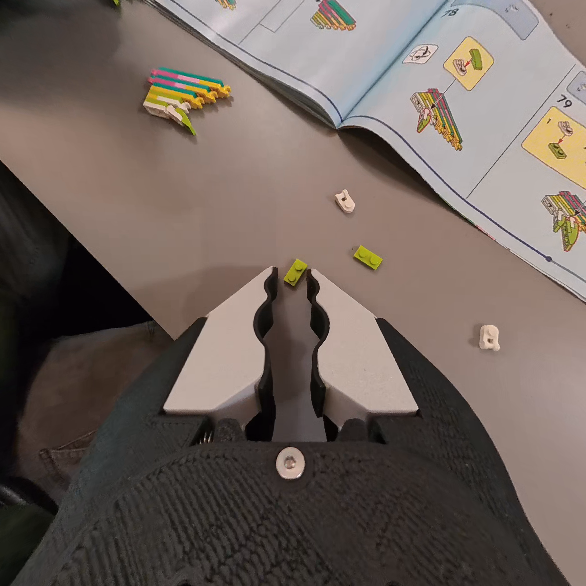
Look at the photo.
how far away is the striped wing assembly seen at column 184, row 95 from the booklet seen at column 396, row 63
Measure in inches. about 5.7in
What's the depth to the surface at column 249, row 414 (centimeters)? about 7.2cm
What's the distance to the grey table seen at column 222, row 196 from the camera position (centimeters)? about 16.6cm
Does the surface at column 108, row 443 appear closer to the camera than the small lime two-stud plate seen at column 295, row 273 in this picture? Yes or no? yes
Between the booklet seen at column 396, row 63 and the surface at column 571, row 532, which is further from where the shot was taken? the booklet seen at column 396, row 63
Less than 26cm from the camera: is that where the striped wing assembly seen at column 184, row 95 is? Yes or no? yes
